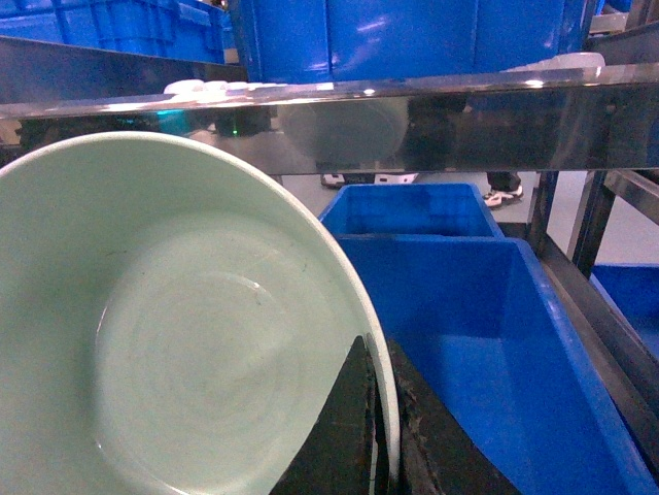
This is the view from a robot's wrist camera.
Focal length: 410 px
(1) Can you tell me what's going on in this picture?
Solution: A dark gripper is holding a pale, whitish-green round dish or bowl in front of blue bins, with a shiny metal rail and more blue containers behind them.
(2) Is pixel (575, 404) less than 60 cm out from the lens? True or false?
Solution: True.
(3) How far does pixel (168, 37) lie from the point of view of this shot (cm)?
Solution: About 67.8 cm.
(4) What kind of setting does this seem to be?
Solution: A workspace with blue bins
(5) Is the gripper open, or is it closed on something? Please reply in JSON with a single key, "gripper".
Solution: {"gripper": "closed"}
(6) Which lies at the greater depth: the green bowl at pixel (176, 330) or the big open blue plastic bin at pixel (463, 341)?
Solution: The big open blue plastic bin.
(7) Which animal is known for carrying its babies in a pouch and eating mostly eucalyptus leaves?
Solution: The koala is known for that.
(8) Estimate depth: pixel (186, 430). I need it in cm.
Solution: About 12.6 cm.
